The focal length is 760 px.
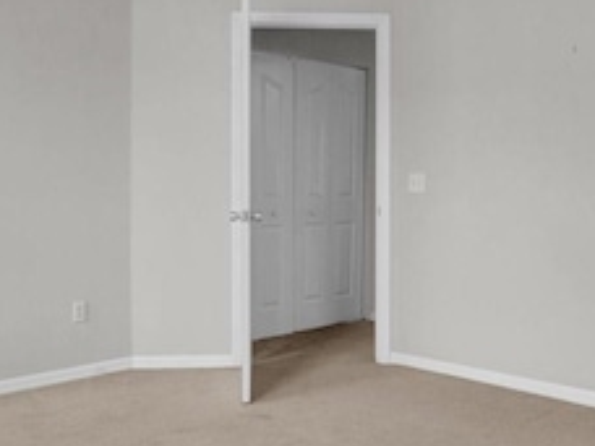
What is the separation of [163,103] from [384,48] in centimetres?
143

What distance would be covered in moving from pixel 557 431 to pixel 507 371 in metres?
0.79

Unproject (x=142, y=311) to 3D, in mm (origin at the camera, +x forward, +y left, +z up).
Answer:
(4752, 952, -537)

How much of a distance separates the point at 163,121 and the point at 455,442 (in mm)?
2553

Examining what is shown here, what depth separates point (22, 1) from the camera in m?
4.19

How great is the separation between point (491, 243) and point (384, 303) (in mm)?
839

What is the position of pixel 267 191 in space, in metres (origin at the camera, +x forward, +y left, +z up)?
(5.62, 0.22, 0.24)

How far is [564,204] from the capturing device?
4.01 m

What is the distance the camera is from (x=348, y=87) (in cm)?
619

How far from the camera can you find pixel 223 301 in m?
4.75

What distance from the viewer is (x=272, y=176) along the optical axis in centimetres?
565

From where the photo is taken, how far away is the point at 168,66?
466cm

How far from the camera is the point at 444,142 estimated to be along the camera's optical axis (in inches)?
179

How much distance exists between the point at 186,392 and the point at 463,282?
1702 millimetres

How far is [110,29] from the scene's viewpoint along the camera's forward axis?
15.0 ft

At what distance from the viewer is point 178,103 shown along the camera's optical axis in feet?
15.3

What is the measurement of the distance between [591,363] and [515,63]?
5.45ft

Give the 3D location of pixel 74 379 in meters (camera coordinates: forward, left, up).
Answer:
(4.47, 1.28, -0.89)
